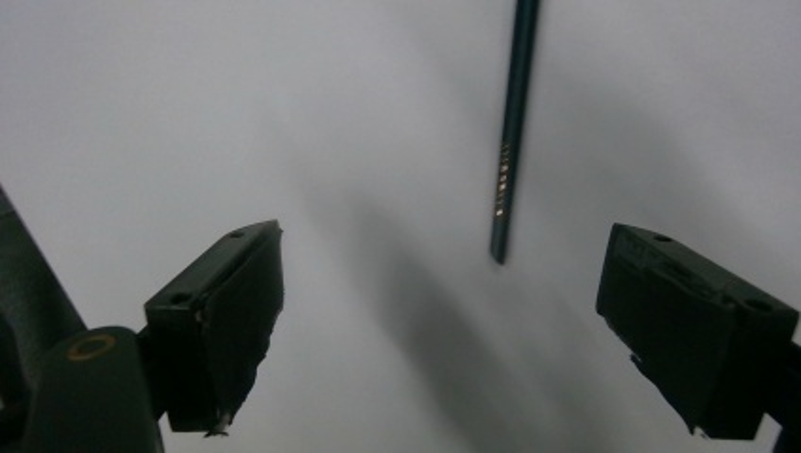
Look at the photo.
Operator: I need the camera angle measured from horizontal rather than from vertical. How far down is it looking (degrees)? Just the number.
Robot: 81
